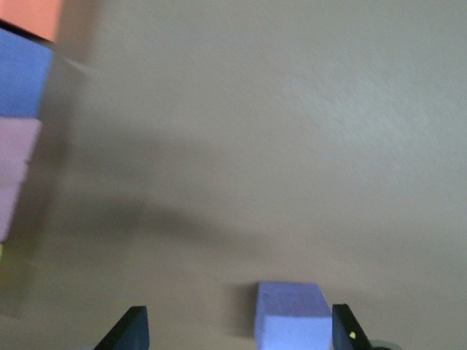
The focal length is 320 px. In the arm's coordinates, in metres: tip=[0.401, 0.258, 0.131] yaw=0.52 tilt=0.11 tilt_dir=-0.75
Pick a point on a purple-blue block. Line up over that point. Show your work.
Purple-blue block: pixel (293, 325)
Spot straight below the gripper: (243, 226)
Error right in the picture: about 0.041 m
Error up in the picture: about -0.071 m
Picture right, in the arm's axes = (cos(yaw), sin(yaw)) = (cos(0.52), sin(0.52)) = (0.868, 0.497)
Picture up, in the arm's axes = (-sin(yaw), cos(yaw)) = (-0.497, 0.868)
Move = error right * picture right + error up * picture up = 0.041 * (0.868, 0.497) + (-0.071) * (-0.497, 0.868) = (0.071, -0.041) m
New position = tip + move = (0.401, 0.258) + (0.071, -0.041) = (0.472, 0.217) m
Distance to move = sqrt(0.071^2 + (-0.041)^2) = 0.082 m
Lined up before the move (within 0.02 m)? 0.082 >= 0.02, so no
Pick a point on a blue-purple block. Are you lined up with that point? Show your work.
Blue-purple block: pixel (26, 60)
Spot straight below the gripper: (243, 226)
Error right in the picture: about -0.160 m
Error up in the picture: about 0.143 m
Picture right, in the arm's axes = (cos(yaw), sin(yaw)) = (cos(0.52), sin(0.52)) = (0.868, 0.497)
Picture up, in the arm's axes = (-sin(yaw), cos(yaw)) = (-0.497, 0.868)
Move = error right * picture right + error up * picture up = -0.160 * (0.868, 0.497) + 0.143 * (-0.497, 0.868) = (-0.210, 0.045) m
New position = tip + move = (0.401, 0.258) + (-0.210, 0.045) = (0.191, 0.303) m
Distance to move = sqrt((-0.210)^2 + 0.045^2) = 0.215 m
Lined up (within 0.02 m)? 0.215 >= 0.02, so no
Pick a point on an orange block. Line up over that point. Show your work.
Orange block: pixel (36, 15)
Spot straight below the gripper: (243, 226)
Error right in the picture: about -0.148 m
Error up in the picture: about 0.175 m
Picture right, in the arm's axes = (cos(yaw), sin(yaw)) = (cos(0.52), sin(0.52)) = (0.868, 0.497)
Picture up, in the arm's axes = (-sin(yaw), cos(yaw)) = (-0.497, 0.868)
Move = error right * picture right + error up * picture up = -0.148 * (0.868, 0.497) + 0.175 * (-0.497, 0.868) = (-0.215, 0.078) m
New position = tip + move = (0.401, 0.258) + (-0.215, 0.078) = (0.186, 0.336) m
Distance to move = sqrt((-0.215)^2 + 0.078^2) = 0.229 m
Lined up before the move (within 0.02 m)? 0.229 >= 0.02, so no
